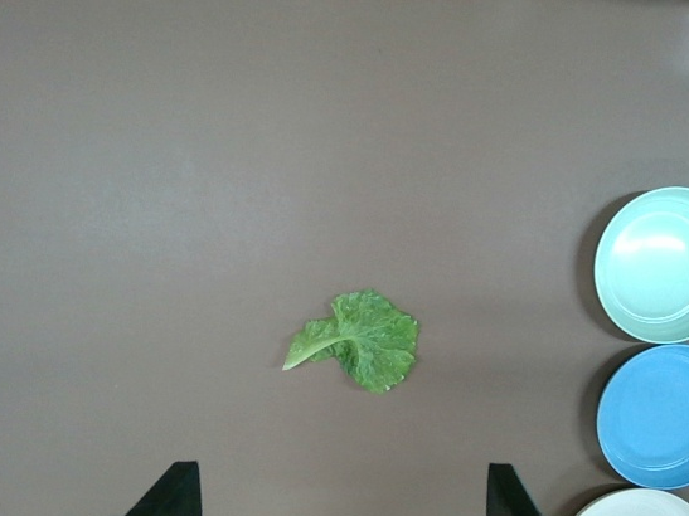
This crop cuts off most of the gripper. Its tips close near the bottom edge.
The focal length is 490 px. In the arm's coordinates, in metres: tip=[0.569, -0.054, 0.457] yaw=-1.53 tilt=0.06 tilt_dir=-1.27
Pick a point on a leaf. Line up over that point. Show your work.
Leaf: pixel (368, 334)
Spot straight below the gripper: (347, 331)
Error right in the picture ≈ 0.027 m
Error up in the picture ≈ -0.004 m
Picture right, in the arm's axes = (cos(yaw), sin(yaw)) = (cos(-1.53), sin(-1.53)) = (0.041, -0.999)
Picture up, in the arm's axes = (-sin(yaw), cos(yaw)) = (0.999, 0.041)
Move = error right × picture right + error up × picture up = 0.027 × (0.041, -0.999) + (-0.004) × (0.999, 0.041) = (-0.003, -0.027) m
New position = tip + move = (0.569, -0.054) + (-0.003, -0.027) = (0.566, -0.081) m
Length of the move = √((-0.003)² + (-0.027)²) = 0.027 m
Lined up before moving (within 0.02 m)? 0.027 ≥ 0.02, so no
